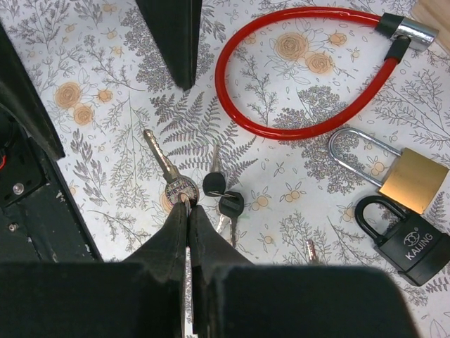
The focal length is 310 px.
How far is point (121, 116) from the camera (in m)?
0.398
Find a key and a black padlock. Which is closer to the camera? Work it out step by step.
Key: at (181, 186), depth ≈ 14.7 cm
Black padlock: at (415, 246), depth ≈ 28.6 cm
Compare the depths: 14.7 < 28.6
Closer to the camera: key
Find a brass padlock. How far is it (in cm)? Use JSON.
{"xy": [410, 186], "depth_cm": 30.8}
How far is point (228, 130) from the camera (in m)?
0.370
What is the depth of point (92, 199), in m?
0.380
